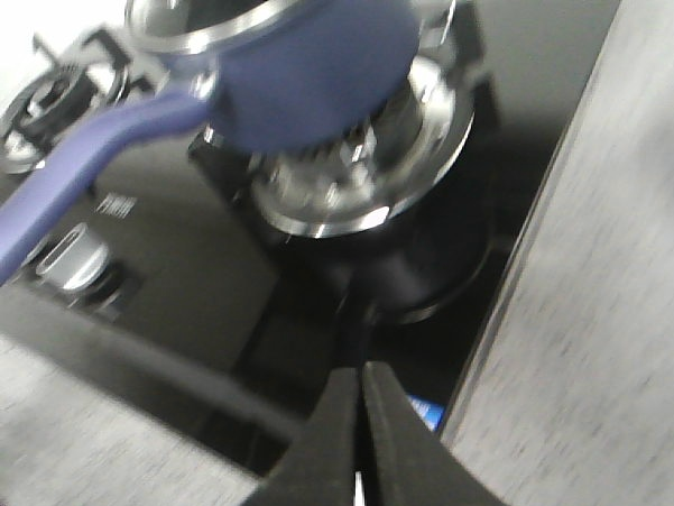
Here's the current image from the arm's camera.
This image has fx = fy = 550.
The left/right gap between the gripper fingers and the silver stove knob seen at <79, 260> measures 21.7cm left.
The silver stove knob seen at <79, 260> appears at a camera distance of 43.1cm.
